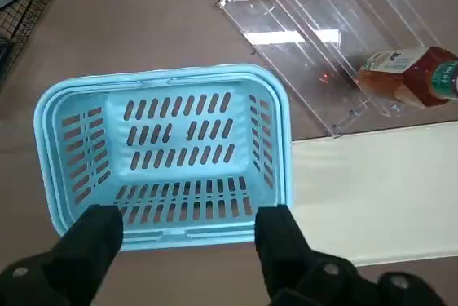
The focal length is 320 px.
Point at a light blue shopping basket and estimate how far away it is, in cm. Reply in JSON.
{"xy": [184, 147], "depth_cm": 58.1}
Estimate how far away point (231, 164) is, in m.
0.58
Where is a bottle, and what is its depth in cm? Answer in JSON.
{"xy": [423, 77], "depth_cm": 34.8}
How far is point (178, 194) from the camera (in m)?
0.52
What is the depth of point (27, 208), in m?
0.61
